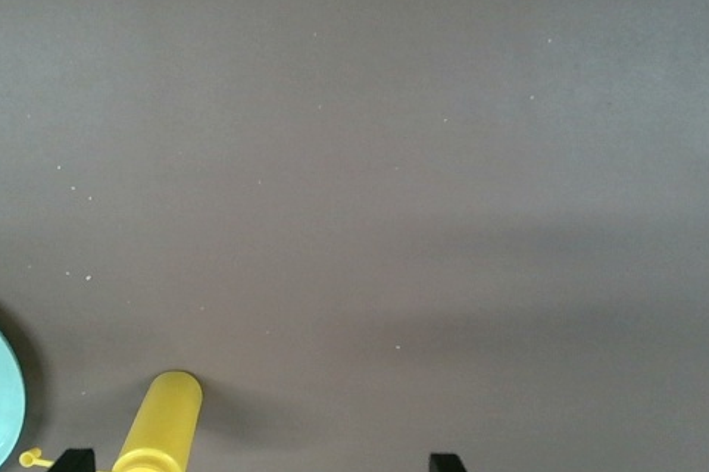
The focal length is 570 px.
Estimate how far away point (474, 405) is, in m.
0.514
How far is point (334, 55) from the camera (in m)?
0.454
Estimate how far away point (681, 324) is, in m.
0.502
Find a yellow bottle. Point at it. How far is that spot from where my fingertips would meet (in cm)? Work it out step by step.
Where the fingertips would meet: pixel (267, 463), depth: about 16.4 cm
Yellow bottle: pixel (149, 471), depth: about 36.3 cm
Ahead = object depth - fingertip depth = 36.3 - 16.4 = 19.9 cm
Right of the fingertips: about -8.9 cm
Down from the fingertips: about 7.8 cm
Distance = sqrt(ahead^2 + right^2 + down^2) = sqrt(19.9^2 + (-8.9)^2 + 7.8^2) = 23.2 cm
